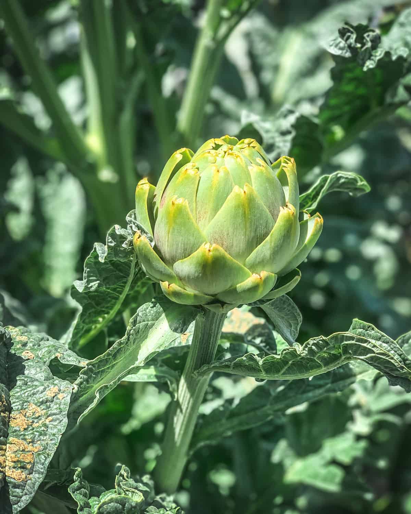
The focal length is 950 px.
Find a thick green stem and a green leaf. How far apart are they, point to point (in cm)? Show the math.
Thick green stem: at (187, 401), depth ~ 54.0 cm
Green leaf: at (274, 402), depth ~ 57.1 cm
Offset across the image ~ 5.2 cm
Depth offset = 57.1 - 54.0 = 3.1 cm
Total distance = sqrt(offset across the image**2 + depth offset**2) = sqrt(5.2**2 + 3.1**2) = 6.1 cm
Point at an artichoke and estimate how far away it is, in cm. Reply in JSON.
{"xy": [224, 225], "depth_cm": 47.5}
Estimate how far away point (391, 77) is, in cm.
67.7
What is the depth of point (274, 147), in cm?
66.6
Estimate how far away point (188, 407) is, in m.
0.54
